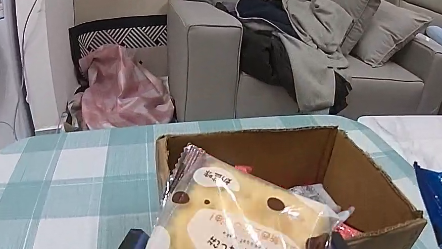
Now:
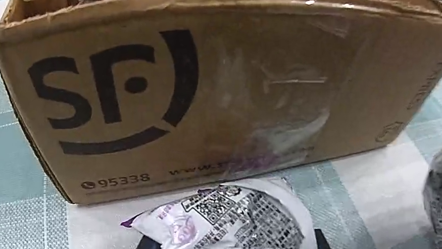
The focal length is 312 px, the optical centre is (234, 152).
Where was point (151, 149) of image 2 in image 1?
out of view
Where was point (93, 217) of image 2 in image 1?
out of view
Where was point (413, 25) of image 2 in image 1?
[381, 242]
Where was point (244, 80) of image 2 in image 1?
out of view
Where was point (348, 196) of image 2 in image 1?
out of view
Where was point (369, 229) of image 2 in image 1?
out of view
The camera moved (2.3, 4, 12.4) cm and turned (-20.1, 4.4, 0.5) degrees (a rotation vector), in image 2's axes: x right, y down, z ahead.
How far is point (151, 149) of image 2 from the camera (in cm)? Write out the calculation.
Same point in image 1: out of view, so can't triangulate
Depth ≈ 12.0 cm
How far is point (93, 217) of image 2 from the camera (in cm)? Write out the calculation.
Same point in image 1: out of view, so can't triangulate
Depth ≈ 14.4 cm
